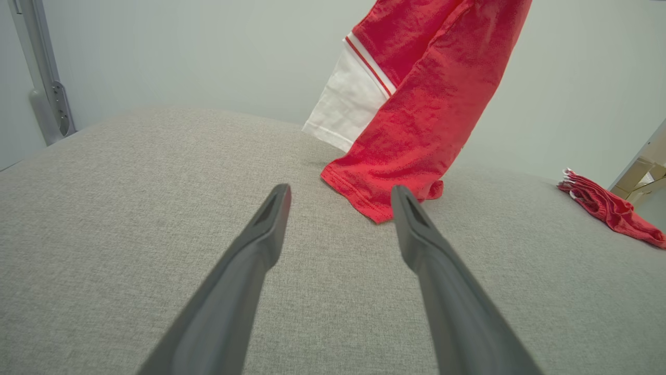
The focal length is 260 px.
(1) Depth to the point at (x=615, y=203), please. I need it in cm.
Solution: 44.3 centimeters
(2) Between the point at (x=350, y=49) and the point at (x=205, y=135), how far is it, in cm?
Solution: 24.7 centimeters
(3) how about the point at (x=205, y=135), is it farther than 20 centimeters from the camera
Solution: Yes
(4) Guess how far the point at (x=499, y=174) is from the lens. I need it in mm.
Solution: 520 millimeters
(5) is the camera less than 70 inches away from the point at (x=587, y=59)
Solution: Yes
